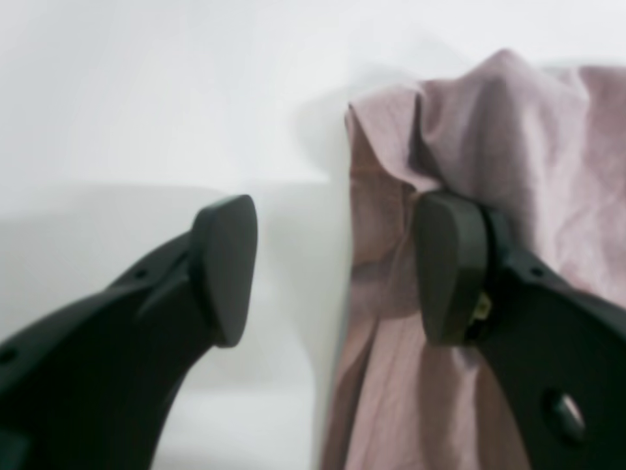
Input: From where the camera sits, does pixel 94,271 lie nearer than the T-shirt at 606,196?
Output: nope
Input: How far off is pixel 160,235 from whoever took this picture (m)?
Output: 0.136
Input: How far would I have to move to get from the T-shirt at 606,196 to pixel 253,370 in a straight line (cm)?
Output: 14.0
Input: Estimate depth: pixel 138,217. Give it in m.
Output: 0.136
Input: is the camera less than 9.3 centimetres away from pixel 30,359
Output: yep
